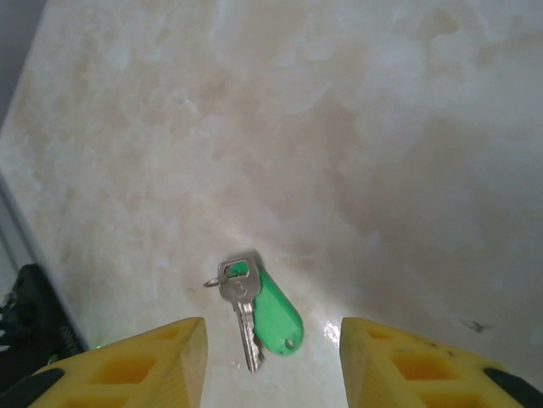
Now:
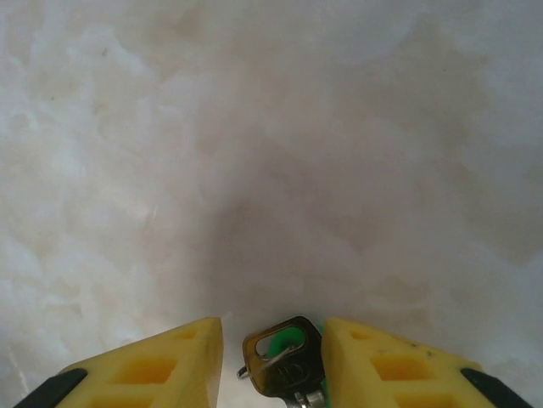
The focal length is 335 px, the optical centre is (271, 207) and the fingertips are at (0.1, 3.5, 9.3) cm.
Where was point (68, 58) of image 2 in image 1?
[164, 103]
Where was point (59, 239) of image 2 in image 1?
[140, 203]
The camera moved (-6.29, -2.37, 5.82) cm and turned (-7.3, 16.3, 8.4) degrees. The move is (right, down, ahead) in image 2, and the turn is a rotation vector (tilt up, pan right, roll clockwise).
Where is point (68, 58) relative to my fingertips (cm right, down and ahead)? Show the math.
In image 1: (164, 103)
Lens distortion: small
Corrected for the turn = (164, 103) rotated by (7.3, -16.3, -8.4) degrees = (14, 61)
Shift in x = 14 − 68 = -54 px
Pixels from centre = 14 − 271 = -257 px
Depth = (focal length × move right − pixels from centre × move ahead) ÷ shift = (335 × (-6.29) − (-257) × 5.82) ÷ (-54) = (-2107.15 − (-1495.74)) ÷ (-54) = -611.41 ÷ (-54) = 11.3 cm
Right of the camera ≈ -7.0 cm
Down from the camera ≈ -5.1 cm
From the fingertips = (right, down, depth) − fingertips = (-7.0, -5.1, 11.3) − (0.1, 3.5, 9.3) = (-7.1, -8.6, 2.0) cm
If I closed now, would that point be between the fingertips? no
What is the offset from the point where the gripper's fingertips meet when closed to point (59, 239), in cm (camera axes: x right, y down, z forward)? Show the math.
In image 1: (140, 203)
Lens distortion: small
Corrected for the turn = (140, 203) rotated by (7.3, -16.3, -8.4) degrees = (9, 186)
Shift in y = 186 − 239 = -53 px
Pixels from centre = 186 − 207 = -21 px
Depth = (focal length × move down − pixels from centre × move ahead) ÷ shift = (335 × (-2.37) − (-21) × 5.82) ÷ (-53) = (-793.95 − (-122.22)) ÷ (-53) = -671.73 ÷ (-53) = 12.7 cm
Right of the camera = (x − centre x) × depth ÷ focal length = (59 − 271) × 12.7 ÷ 335 = -8.0 cm
Down from the camera = (y − centre y) × depth ÷ focal length = (239 − 207) × 12.7 ÷ 335 = 1.2 cm
From the fingertips = (right, down, depth) − fingertips = (-8.0, 1.2, 12.7) − (0.1, 3.5, 9.3) = (-8.1, -2.3, 3.4) cm
If I closed now, would that point be between the fingertips? no
